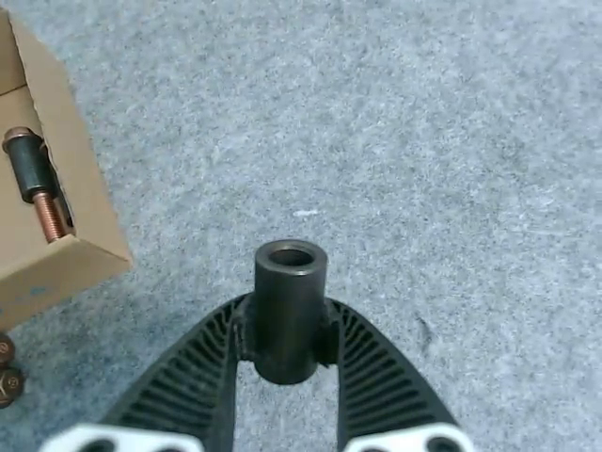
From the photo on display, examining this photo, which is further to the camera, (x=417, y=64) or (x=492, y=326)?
(x=417, y=64)

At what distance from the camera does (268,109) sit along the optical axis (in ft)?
0.827

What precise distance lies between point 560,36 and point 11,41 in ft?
1.037

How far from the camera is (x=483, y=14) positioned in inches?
9.98

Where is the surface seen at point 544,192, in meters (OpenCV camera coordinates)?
(0.120, -0.017, 0.220)

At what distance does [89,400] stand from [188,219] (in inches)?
4.07

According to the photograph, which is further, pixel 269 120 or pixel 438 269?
pixel 269 120

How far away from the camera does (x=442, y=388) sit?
0.199 metres

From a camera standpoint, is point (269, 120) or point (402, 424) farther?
point (269, 120)

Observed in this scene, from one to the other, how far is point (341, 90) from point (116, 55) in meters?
0.150

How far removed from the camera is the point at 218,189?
24.1 cm

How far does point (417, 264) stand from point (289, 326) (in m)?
0.123

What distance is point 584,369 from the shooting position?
0.195 meters

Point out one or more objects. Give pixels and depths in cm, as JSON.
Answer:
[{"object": "dark sleeve", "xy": [290, 282], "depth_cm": 10.5}]

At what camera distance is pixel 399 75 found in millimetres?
249

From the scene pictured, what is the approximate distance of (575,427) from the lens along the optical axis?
18.9 centimetres

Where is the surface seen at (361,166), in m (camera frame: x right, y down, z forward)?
(0.028, -0.033, 0.236)

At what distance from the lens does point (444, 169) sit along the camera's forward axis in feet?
0.752
